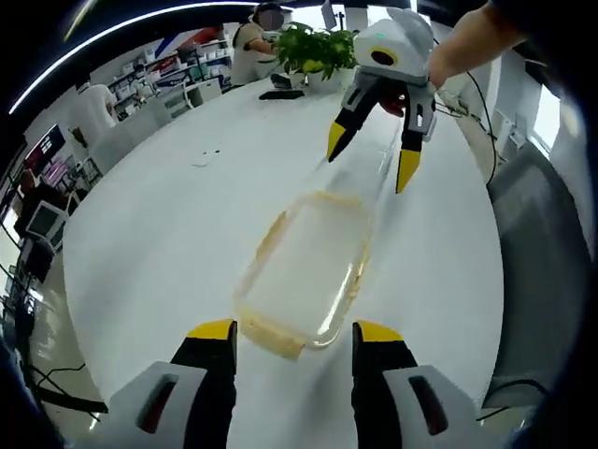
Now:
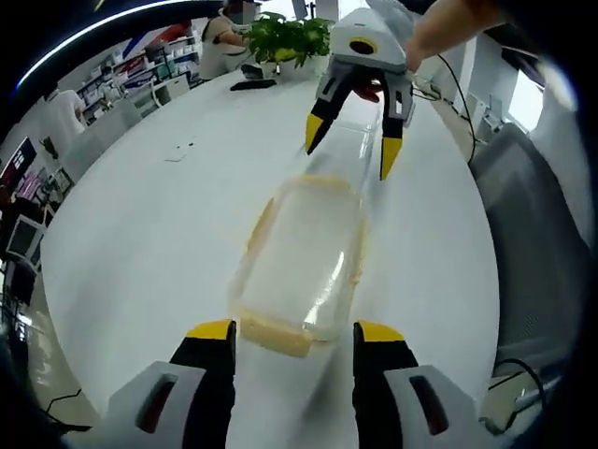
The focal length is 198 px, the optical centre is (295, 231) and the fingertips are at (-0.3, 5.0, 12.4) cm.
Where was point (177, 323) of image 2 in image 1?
[185, 318]
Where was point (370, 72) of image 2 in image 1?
[394, 85]
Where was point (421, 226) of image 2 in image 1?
[431, 244]
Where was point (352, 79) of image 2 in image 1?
[377, 91]
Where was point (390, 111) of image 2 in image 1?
[410, 124]
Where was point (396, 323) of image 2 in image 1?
[396, 326]
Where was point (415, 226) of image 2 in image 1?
[424, 244]
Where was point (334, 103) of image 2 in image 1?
[357, 113]
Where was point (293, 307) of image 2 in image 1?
[292, 311]
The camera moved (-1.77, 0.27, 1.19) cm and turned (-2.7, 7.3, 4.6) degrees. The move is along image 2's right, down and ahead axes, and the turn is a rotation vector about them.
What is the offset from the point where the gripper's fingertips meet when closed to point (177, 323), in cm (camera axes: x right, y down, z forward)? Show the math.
In image 1: (185, 318)
Lens distortion: too large to triangulate
Depth ~ 15.8 cm
Right of the camera ~ -11.9 cm
Down from the camera ~ 9.2 cm
From the fingertips = (right, down, depth) - fingertips = (-11.9, 9.2, 15.8) - (-0.3, 5.0, 12.4) = (-11.6, 4.2, 3.4) cm
Between the fingers? no
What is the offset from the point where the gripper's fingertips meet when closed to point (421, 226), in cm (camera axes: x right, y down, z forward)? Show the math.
In image 1: (431, 244)
Lens distortion: too large to triangulate
Depth ~ 21.0 cm
Right of the camera ~ 15.7 cm
Down from the camera ~ -0.6 cm
From the fingertips = (right, down, depth) - fingertips = (15.7, -0.6, 21.0) - (-0.3, 5.0, 12.4) = (16.0, -5.6, 8.6) cm
Between the fingers? no
